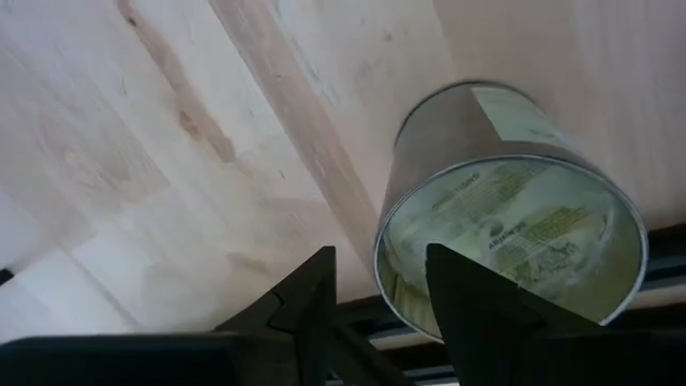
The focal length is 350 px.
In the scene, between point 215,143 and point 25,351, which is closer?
point 25,351

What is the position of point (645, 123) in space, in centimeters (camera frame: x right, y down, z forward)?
(13.8, -3.4, 15.8)

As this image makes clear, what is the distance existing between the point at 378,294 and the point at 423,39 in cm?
16.8

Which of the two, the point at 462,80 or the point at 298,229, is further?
the point at 298,229

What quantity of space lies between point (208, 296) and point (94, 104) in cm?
17.1

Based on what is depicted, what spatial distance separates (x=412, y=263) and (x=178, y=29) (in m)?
0.169

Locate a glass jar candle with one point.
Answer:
(504,204)

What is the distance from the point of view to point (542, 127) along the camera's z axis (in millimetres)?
114

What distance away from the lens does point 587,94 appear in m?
0.157

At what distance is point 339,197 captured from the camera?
0.708 ft

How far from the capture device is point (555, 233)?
0.108 meters

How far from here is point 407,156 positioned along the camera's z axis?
5.16 inches

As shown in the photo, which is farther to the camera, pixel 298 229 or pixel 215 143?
pixel 298 229

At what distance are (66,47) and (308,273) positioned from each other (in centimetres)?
22.1

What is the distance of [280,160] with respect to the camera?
0.211m

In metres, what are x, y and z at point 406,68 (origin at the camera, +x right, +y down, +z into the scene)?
(0.030, -0.062, 0.167)

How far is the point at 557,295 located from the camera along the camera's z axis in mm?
114

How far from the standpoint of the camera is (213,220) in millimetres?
250
